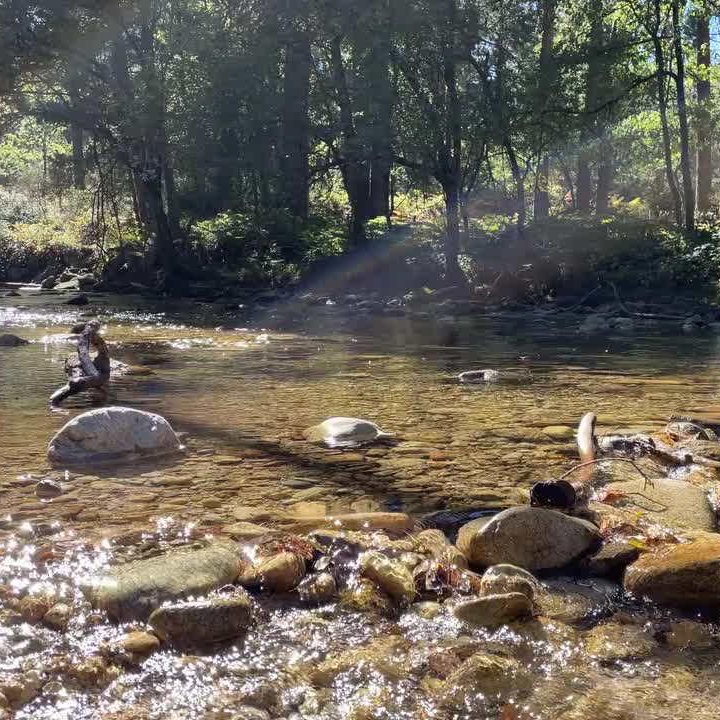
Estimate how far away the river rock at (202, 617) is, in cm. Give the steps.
Edges: (151, 631), (255, 606)
Real size ≈ 40.6 cm
Apparent size = √((255 - 151)² + (631 - 606)²) = 107 px
Focal length ≈ 890 px
Depth = focal length · real size / apparent size = 890 · 40.6 / 107 = 337.7 cm
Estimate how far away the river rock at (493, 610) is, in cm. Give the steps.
Edges: (454, 616), (533, 605)
Real size ≈ 32.0 cm
Apparent size = √((533 - 454)² + (616 - 605)²) = 80 px
Depth = focal length · real size / apparent size = 890 · 32.0 / 80 = 356.0 cm
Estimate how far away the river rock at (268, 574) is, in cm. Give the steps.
Edges: (241, 573), (305, 573)
Real size ≈ 27.8 cm
Apparent size = 305 - 241 = 64 px
Depth = focal length · real size / apparent size = 890 · 27.8 / 64 = 386.6 cm
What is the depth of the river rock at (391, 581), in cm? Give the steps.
Edges: (363, 554), (416, 597)
Real size ≈ 29.5 cm
Apparent size = √((416 - 363)² + (597 - 554)²) = 68 px
Depth = focal length · real size / apparent size = 890 · 29.5 / 68 = 386.1 cm
